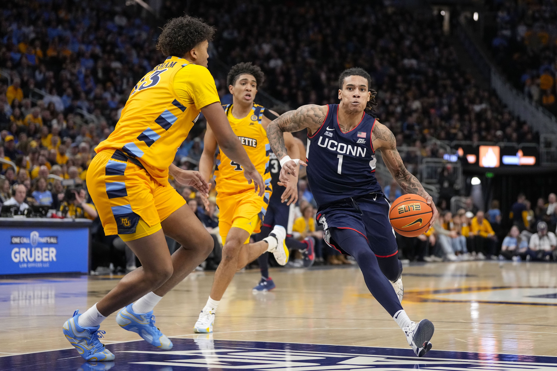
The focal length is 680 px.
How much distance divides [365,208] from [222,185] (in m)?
2.11

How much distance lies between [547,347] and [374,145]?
1852mm

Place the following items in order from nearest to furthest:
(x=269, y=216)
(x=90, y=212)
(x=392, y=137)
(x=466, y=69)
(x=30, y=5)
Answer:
(x=392, y=137)
(x=269, y=216)
(x=90, y=212)
(x=30, y=5)
(x=466, y=69)

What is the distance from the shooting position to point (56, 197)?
11.8m

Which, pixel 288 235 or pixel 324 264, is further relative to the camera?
pixel 324 264

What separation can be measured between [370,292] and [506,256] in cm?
1325

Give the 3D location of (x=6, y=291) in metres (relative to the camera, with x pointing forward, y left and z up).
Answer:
(8.42, 3.34, -1.31)

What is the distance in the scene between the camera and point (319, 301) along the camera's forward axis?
7.84 metres

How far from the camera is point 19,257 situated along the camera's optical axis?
10.6 meters

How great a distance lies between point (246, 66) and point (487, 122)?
1975 centimetres

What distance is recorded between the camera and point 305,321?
6016 millimetres

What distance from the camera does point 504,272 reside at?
13.6m

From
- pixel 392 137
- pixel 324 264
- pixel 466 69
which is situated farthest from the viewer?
pixel 466 69

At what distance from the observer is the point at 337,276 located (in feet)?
38.6

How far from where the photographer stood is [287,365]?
390 centimetres

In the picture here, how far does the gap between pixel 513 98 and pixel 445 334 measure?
23.2 metres

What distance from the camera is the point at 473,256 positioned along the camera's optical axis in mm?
19625

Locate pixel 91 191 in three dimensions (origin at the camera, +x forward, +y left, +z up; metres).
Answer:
(4.12, 1.12, -0.04)

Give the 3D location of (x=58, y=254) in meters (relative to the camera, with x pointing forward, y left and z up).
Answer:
(11.15, 3.58, -1.12)

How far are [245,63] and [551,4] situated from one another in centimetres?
2676

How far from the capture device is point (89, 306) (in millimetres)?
6875

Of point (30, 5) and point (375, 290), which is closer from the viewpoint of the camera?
point (375, 290)

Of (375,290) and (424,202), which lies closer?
(375,290)
